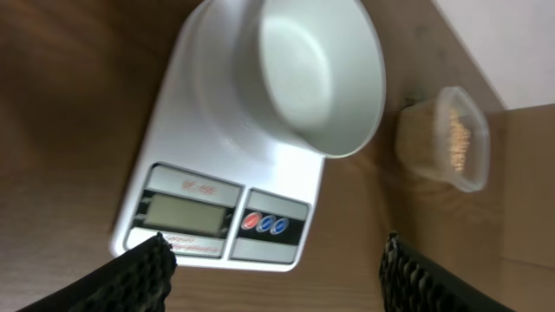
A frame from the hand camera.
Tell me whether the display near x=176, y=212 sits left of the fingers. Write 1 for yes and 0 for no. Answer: 1
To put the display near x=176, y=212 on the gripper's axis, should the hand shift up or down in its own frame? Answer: For pointing at the display near x=176, y=212, the required vertical shift in gripper coordinates is down.
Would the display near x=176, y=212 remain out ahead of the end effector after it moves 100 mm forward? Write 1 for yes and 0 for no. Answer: 0
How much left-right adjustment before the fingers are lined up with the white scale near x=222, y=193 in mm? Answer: The lateral move that lines the hand up with the white scale near x=222, y=193 is 40 mm to the left.
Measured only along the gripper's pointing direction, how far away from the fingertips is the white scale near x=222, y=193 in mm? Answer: The axial distance from the jaws to the white scale near x=222, y=193 is 97 mm.
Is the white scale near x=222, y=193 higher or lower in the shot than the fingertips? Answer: In the shot, the white scale near x=222, y=193 appears higher than the fingertips.
